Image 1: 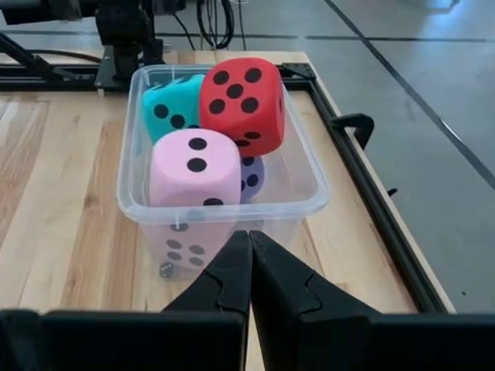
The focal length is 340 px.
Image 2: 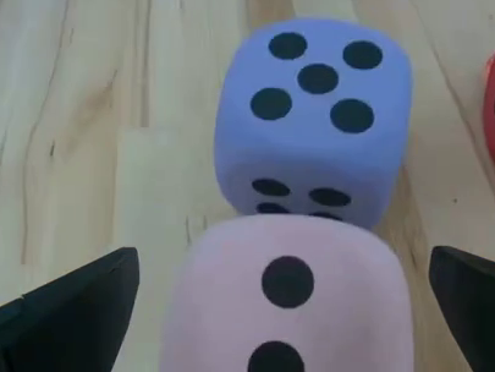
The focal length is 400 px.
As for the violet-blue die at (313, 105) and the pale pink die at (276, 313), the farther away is the violet-blue die.
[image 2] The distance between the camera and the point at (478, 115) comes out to 25 centimetres.
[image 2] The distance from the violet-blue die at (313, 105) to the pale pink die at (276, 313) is 8 centimetres.
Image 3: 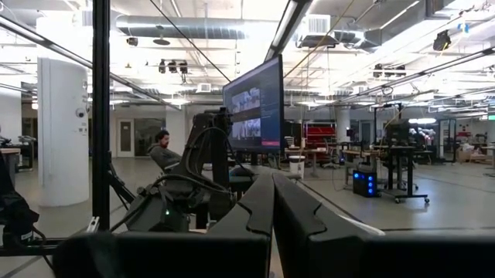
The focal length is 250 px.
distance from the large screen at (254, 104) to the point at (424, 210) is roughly 377 centimetres
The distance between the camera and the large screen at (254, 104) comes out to 126 centimetres.
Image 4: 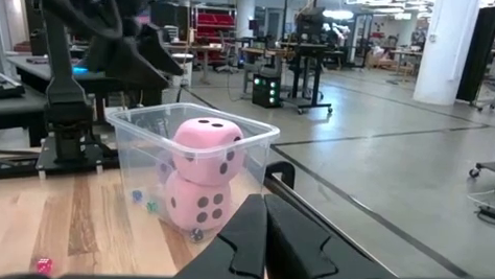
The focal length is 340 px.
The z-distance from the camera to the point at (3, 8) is 475 centimetres.
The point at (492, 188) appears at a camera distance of 292 centimetres.
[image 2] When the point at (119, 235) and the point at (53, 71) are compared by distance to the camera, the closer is the point at (119, 235).
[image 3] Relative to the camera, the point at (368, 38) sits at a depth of 397 centimetres.
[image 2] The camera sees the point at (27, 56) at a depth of 31 centimetres.
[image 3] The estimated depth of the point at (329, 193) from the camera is 470 centimetres.
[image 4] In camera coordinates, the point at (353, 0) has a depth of 612 centimetres.
